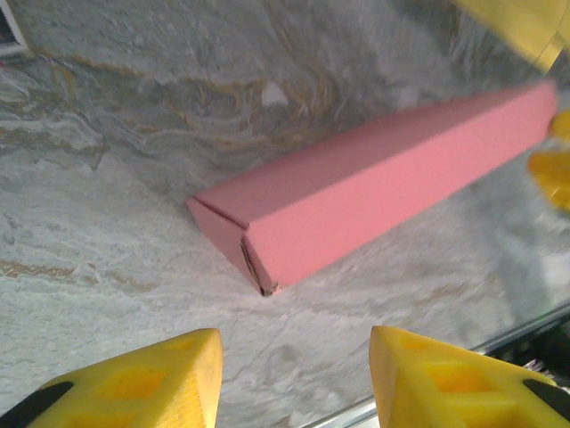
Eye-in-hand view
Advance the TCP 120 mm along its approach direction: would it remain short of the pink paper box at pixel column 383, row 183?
No.
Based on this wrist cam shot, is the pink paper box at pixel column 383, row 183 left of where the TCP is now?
No.
